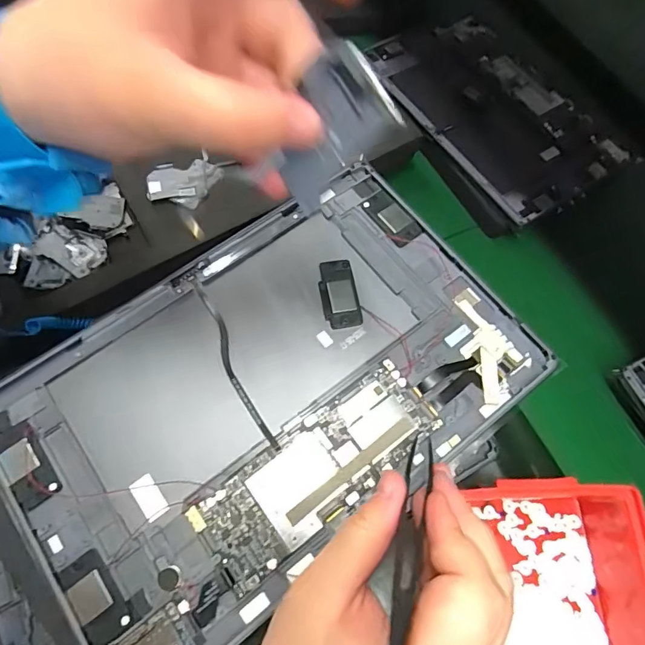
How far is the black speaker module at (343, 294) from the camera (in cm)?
25.9
